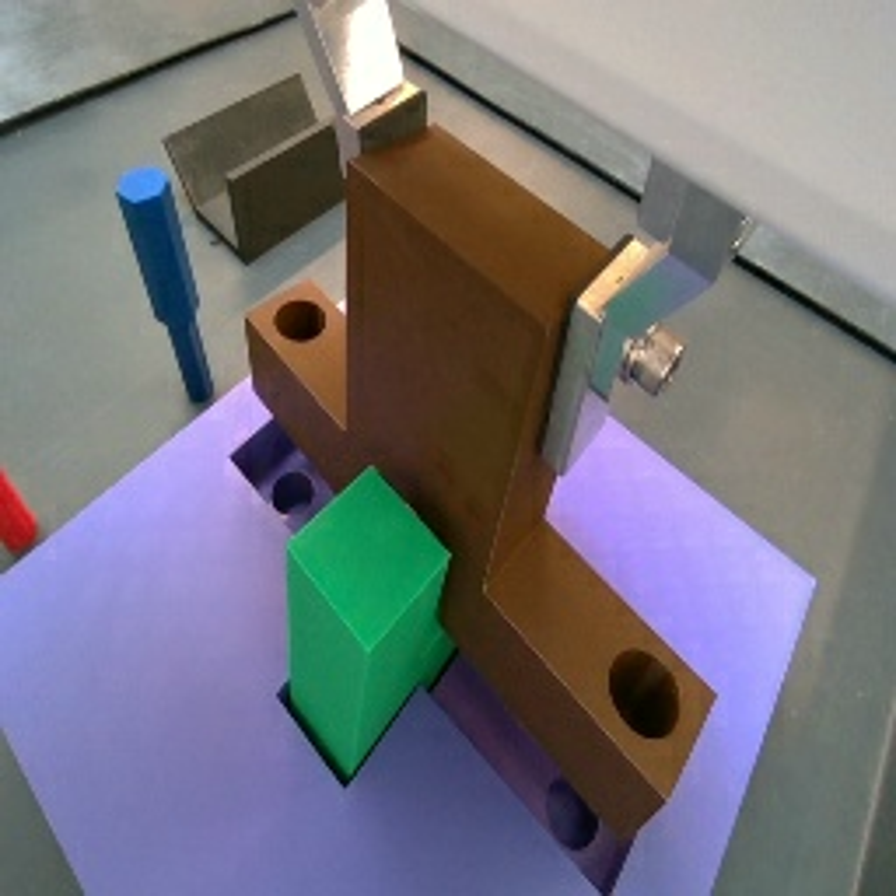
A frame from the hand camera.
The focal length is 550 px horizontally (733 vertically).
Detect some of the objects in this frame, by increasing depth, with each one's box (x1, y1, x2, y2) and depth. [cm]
green block: [287, 469, 452, 777], 13.9 cm
purple board: [0, 385, 812, 896], 18.8 cm
blue peg: [116, 168, 214, 402], 23.6 cm

